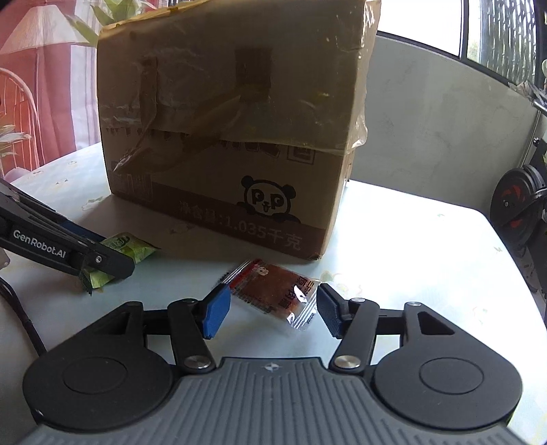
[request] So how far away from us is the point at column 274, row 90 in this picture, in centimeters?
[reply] 16 cm
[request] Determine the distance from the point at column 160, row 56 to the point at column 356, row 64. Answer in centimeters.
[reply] 16 cm
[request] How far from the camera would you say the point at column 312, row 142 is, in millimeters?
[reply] 166 mm
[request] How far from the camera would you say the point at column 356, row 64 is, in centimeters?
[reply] 13 cm
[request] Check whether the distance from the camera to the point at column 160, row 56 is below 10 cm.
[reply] No
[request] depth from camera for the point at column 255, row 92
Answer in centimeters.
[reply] 16 cm
